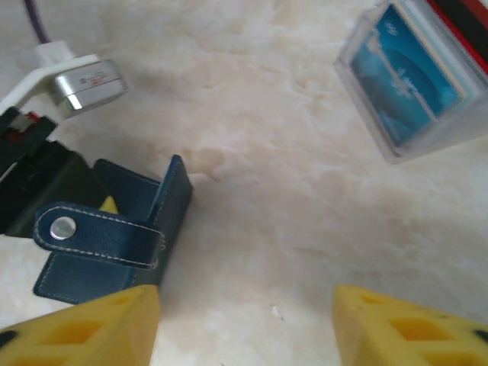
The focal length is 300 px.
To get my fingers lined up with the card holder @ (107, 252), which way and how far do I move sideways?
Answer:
6.0 cm left
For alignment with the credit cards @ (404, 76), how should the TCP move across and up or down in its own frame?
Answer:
10.7 cm right, then 5.2 cm up
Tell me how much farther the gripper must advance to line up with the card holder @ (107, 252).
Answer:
about 3.6 cm
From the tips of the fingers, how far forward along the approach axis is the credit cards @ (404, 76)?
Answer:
about 14.1 cm
